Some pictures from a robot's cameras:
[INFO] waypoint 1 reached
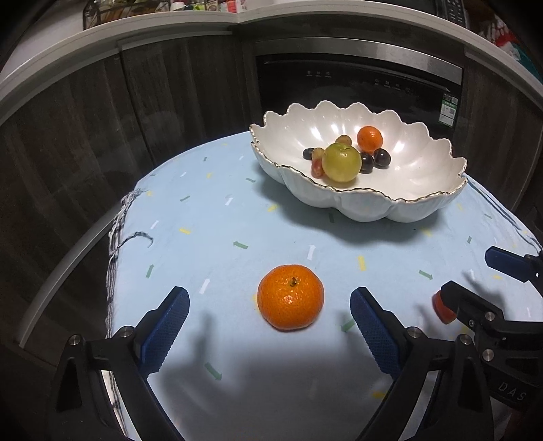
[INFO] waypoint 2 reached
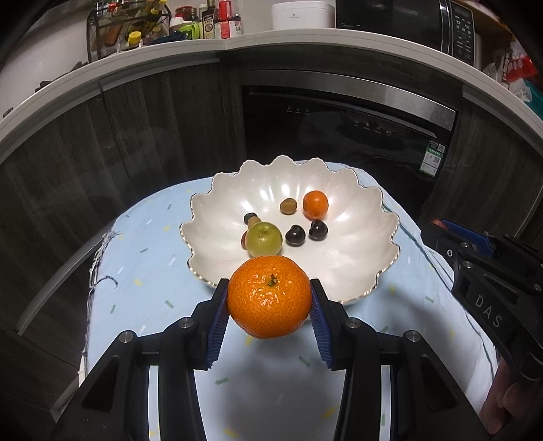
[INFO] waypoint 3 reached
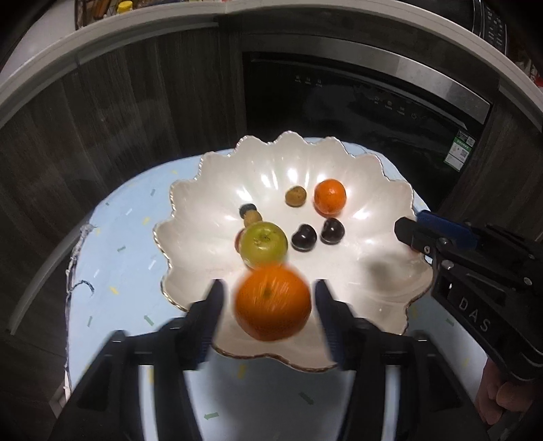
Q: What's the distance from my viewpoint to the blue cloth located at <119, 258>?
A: 9.1 in.
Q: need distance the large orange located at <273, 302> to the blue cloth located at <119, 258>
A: 9.8 in.
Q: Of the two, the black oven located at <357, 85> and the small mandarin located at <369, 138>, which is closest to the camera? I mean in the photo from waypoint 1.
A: The small mandarin.
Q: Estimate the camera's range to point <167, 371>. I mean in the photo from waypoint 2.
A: 2.0 in.
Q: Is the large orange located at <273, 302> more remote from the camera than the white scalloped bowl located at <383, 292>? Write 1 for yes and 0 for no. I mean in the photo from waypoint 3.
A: 0
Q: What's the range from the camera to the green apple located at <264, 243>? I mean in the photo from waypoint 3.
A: 7.4 in.
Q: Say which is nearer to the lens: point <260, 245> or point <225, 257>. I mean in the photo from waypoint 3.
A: Point <260, 245>.
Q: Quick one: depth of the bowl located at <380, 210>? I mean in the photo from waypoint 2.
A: 10.5 in.
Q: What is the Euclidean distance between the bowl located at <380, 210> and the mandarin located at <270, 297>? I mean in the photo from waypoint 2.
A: 9.7 in.
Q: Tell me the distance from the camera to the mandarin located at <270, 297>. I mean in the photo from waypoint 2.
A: 3.6 in.
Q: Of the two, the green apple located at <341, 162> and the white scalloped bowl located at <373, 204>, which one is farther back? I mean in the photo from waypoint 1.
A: The green apple.
